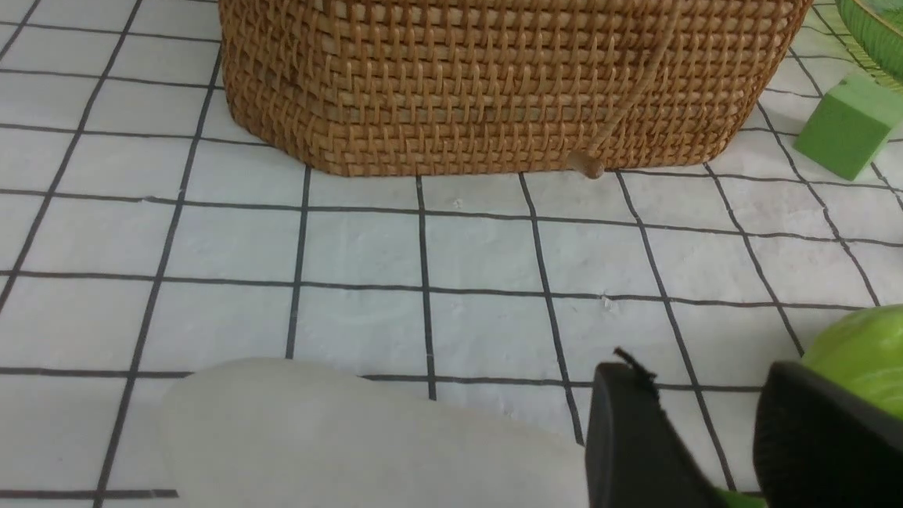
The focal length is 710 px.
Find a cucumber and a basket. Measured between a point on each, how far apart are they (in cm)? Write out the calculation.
Cucumber: at (876, 347), depth ≈ 21.0 cm
Basket: at (504, 62), depth ≈ 27.0 cm
Gap across the image ≈ 14.3 cm
Depth gap = 27.0 - 21.0 = 6.0 cm
Straight-line distance = √(gap across the image² + depth gap²) = √(14.3² + 6.0²) = 15.5 cm
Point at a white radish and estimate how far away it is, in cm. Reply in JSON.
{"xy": [332, 438], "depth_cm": 21.7}
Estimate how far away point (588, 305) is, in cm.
26.9
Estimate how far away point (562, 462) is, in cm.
22.2
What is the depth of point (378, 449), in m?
0.22
